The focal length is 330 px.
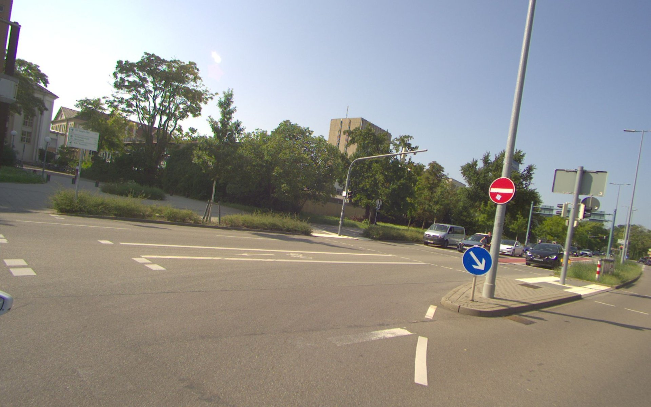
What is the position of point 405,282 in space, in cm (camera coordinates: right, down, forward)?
(208, 180, 893)

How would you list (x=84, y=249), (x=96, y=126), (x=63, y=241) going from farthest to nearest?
(x=96, y=126) > (x=63, y=241) > (x=84, y=249)

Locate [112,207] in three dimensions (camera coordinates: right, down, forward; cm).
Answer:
(-929, -23, 1449)

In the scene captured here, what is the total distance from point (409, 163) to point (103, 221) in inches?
1372

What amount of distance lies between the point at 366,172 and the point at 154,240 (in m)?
33.4

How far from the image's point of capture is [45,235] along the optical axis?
8.26 m

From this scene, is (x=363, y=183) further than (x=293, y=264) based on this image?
Yes

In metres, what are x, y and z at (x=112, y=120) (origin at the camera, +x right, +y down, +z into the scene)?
(-30.90, -12.74, 48.08)

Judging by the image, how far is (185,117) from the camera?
42.9 meters

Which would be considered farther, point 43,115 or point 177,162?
point 43,115

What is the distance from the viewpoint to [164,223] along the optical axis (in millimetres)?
15295

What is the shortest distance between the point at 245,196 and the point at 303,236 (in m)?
19.9

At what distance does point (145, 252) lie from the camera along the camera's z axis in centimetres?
795

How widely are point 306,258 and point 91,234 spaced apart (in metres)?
6.25

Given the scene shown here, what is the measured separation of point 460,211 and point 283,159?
159 ft

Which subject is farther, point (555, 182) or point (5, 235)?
point (555, 182)

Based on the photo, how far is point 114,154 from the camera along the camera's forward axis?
144 ft

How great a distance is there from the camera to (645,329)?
7.28 m

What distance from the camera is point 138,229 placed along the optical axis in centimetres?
1221

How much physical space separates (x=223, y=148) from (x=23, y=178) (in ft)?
48.6

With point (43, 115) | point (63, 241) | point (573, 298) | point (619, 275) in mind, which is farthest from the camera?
point (43, 115)

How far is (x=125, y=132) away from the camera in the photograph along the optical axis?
1931 inches

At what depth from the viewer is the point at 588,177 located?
523 inches
